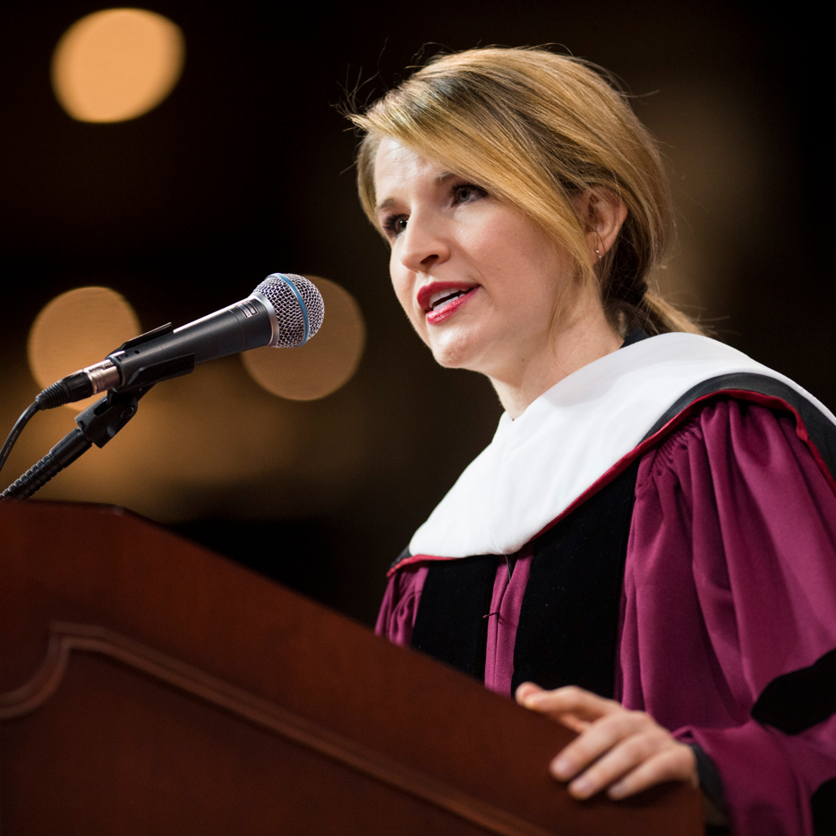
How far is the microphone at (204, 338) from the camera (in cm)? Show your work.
Edge pixels: (36, 397), (321, 324)
Real size parallel to the image plane: about 20.0 cm
Apparent size = sqrt((321 - 36)^2 + (397 - 324)^2) = 294 px
Focal length: about 4830 px
Depth = focal length * real size / apparent size = 4830 * 20.0 / 294 = 328.6 cm
